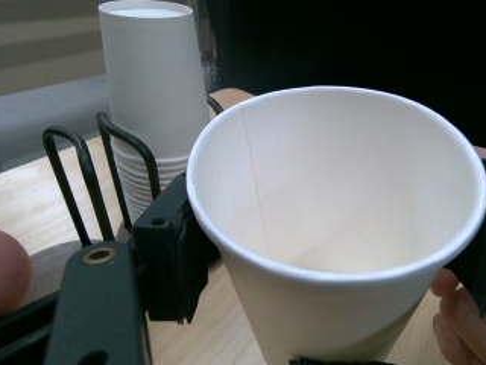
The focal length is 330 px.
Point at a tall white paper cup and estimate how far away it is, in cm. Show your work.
Position in the image: (148, 28)
Edges: (108, 83), (200, 73)
Apparent size = √((200 − 108)² + (83 − 73)²) = 93 px
Real size ≈ 5.7 cm
Distance from the camera = focal length × real size / apparent size = 330 × 5.7 / 93 = 20.2 cm
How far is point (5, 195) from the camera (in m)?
0.338
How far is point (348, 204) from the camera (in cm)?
13.1
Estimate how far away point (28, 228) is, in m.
0.306
